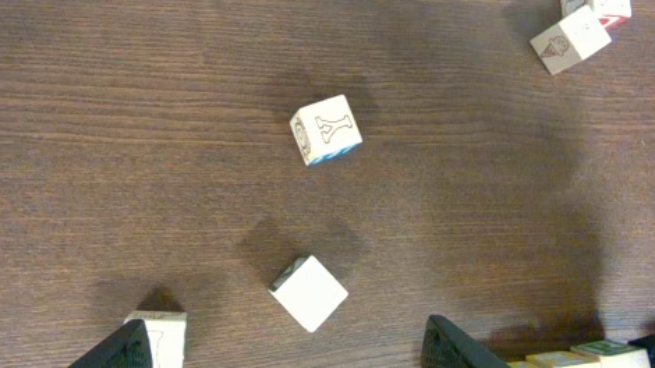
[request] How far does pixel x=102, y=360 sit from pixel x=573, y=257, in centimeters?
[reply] ~32.9 centimeters
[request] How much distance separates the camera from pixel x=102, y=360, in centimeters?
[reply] ~7.1 centimeters
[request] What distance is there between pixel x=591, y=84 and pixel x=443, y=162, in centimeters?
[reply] ~13.8 centimeters
